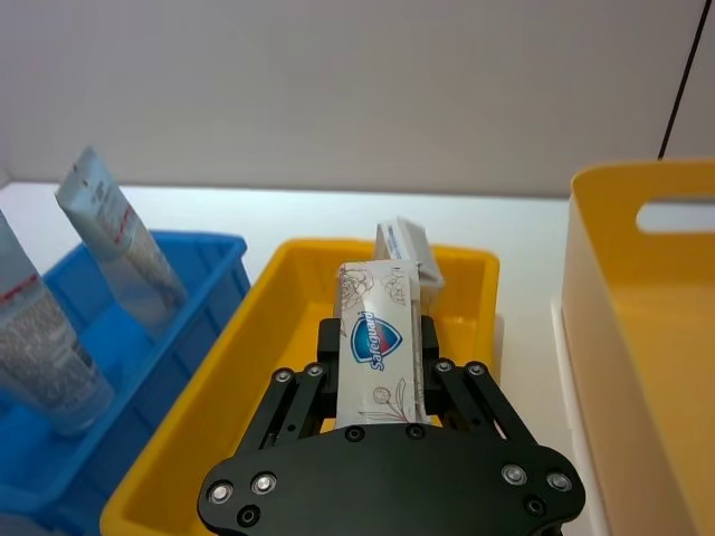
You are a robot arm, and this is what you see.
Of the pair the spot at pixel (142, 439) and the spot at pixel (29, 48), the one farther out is the spot at pixel (29, 48).
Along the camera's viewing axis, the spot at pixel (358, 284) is 0.166m out.
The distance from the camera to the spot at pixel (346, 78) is 0.471m.
